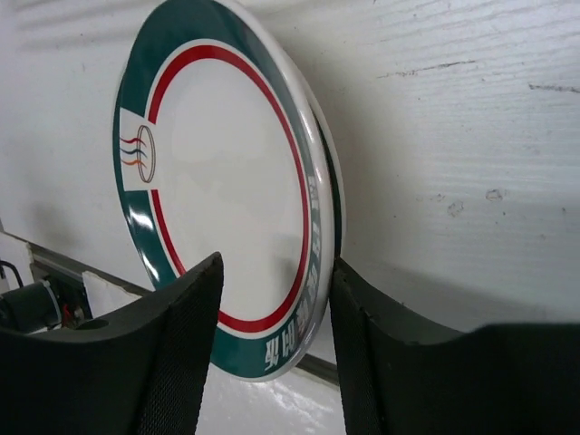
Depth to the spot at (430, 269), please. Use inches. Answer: Around 6.2 inches
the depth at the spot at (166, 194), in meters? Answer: Around 0.253 meters
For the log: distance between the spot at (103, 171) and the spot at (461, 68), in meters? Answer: Around 0.306 meters
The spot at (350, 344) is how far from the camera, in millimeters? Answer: Around 96 millimeters
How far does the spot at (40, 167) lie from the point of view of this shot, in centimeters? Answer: Around 42.7 centimeters
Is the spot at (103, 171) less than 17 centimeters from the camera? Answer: No
